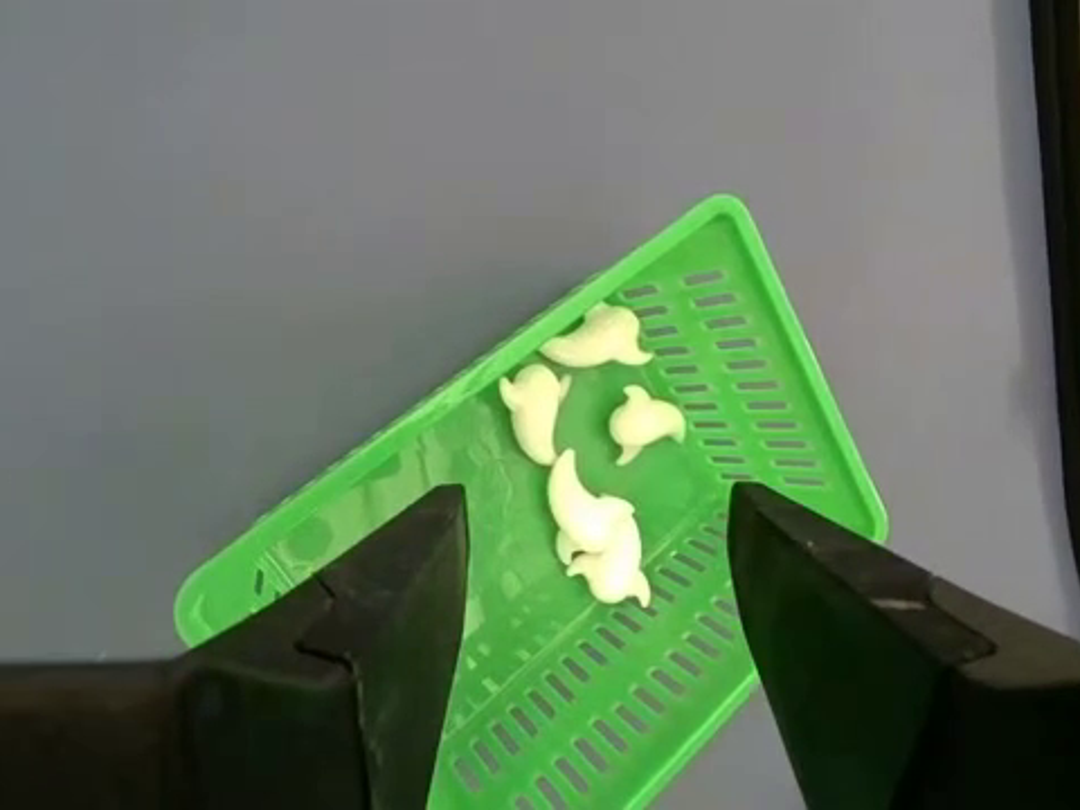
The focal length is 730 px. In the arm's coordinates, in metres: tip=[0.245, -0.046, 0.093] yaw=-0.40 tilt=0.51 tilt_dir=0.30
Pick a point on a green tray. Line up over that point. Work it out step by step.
Green tray: at (601, 687)
Spot straight below the gripper: (418, 458)
Gap right in the picture ≈ 0.047 m
Gap up in the picture ≈ -0.064 m
Picture right, in the arm's axes = (cos(yaw), sin(yaw)) = (cos(-0.40), sin(-0.40)) = (0.921, -0.389)
Picture up, in the arm's axes = (-sin(yaw), cos(yaw)) = (0.389, 0.921)
Move = gap right × picture right + gap up × picture up = 0.047 × (0.921, -0.389) + (-0.064) × (0.389, 0.921) = (0.018, -0.077) m
Target = tip + move = (0.245, -0.046) + (0.018, -0.077) = (0.263, -0.123) m
Distance to move = √(0.018² + (-0.077)²) = 0.079 m
Lined up to begin with (within 0.02 m)? 0.079 ≥ 0.02, so no
